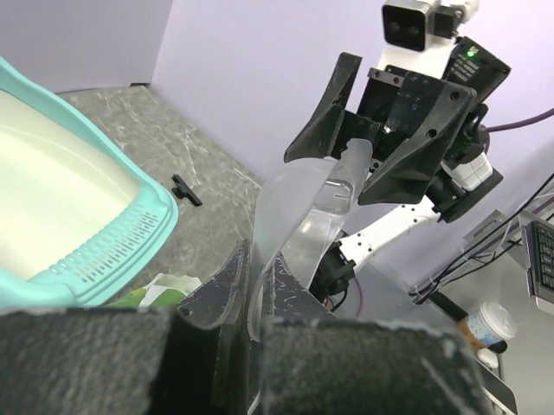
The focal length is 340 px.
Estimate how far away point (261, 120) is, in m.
0.942
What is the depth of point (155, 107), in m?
0.973
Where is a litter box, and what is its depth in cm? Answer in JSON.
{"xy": [85, 218], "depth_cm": 61.5}
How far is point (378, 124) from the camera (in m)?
0.317
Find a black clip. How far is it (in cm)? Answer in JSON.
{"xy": [182, 190], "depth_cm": 77.9}
